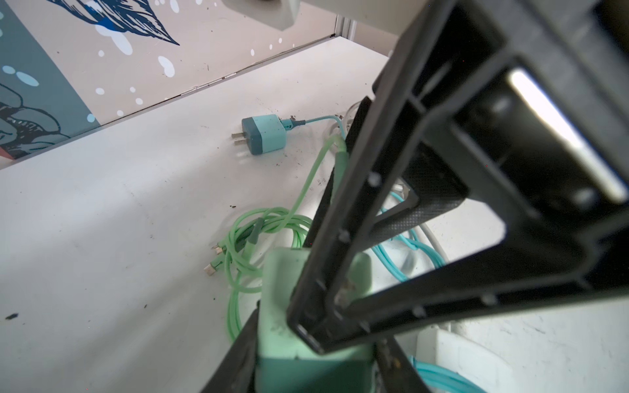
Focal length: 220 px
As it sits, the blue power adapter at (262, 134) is 1.1 inches tall.
